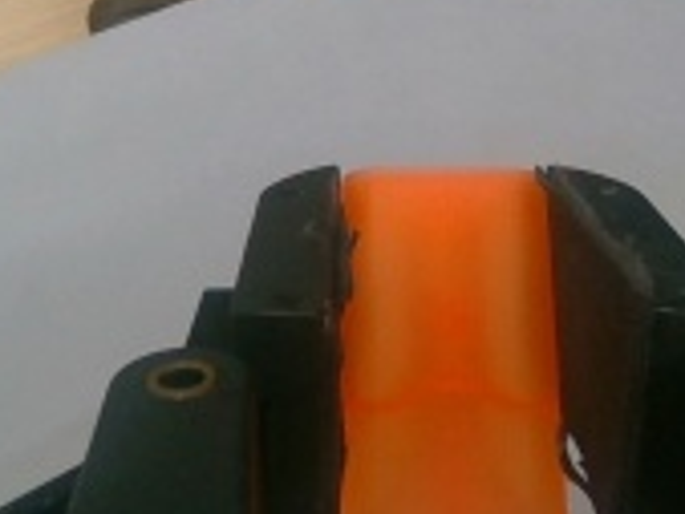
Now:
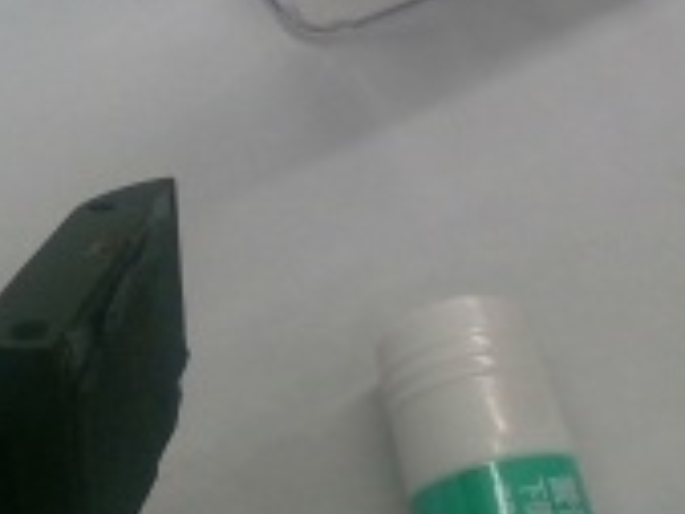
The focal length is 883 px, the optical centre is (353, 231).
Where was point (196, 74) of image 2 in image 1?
out of view
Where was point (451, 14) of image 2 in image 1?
out of view
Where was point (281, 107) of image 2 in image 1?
out of view
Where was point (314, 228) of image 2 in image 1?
out of view
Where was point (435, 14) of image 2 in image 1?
out of view
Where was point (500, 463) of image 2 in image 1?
out of view
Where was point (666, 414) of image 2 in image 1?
out of view
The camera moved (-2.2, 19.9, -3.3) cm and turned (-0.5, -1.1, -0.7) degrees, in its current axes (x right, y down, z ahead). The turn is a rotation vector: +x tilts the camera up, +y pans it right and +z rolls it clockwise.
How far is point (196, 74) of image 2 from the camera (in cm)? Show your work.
Match in image 1: out of view, so can't triangulate
Depth by eye ≈ 18.6 cm
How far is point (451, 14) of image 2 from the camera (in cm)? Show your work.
Match in image 1: out of view, so can't triangulate
Depth by eye ≈ 20.5 cm
